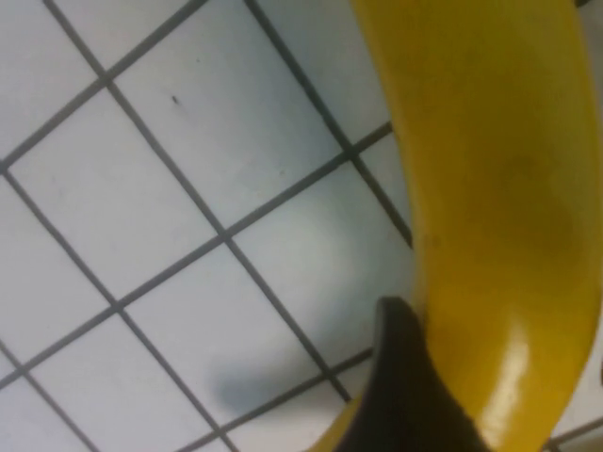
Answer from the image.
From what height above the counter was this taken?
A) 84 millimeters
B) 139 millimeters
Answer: B
